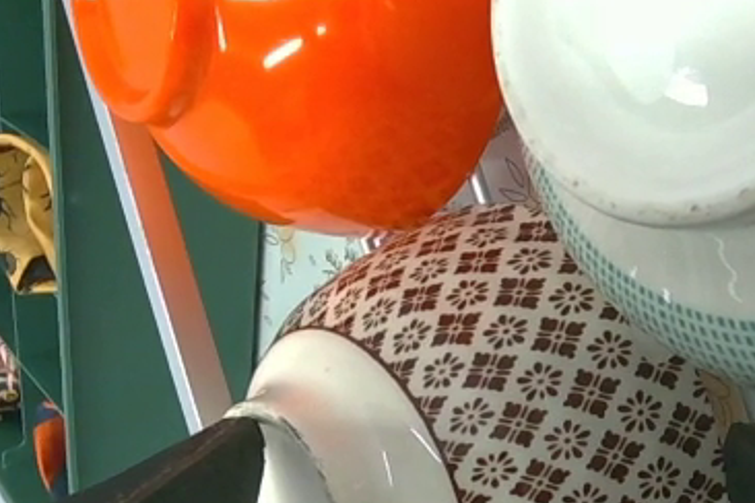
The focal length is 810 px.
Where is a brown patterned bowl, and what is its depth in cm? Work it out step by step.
Position in the image: (557, 440)
Edges: (262, 480), (720, 442)
Span in pixels = √((720 - 262)² + (480 - 442)²) = 460 px
Physical span ≈ 8.0 cm
Distance = focal length · physical span / span in pixels = 810 · 8.0 / 460 = 14.1 cm
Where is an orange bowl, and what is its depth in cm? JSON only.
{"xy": [310, 27], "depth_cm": 14.6}
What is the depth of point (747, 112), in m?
0.077
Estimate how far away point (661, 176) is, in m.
0.084
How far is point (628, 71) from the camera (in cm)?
8.4
